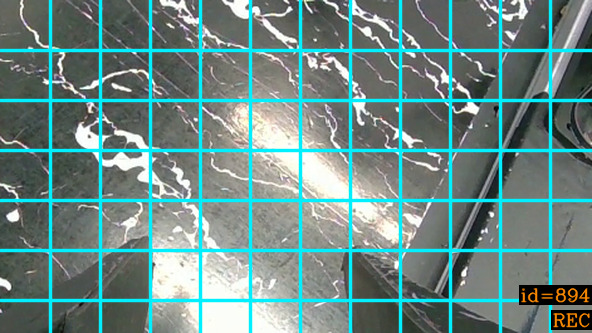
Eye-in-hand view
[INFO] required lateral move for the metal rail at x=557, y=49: right
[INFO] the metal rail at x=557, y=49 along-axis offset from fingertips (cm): 28.0
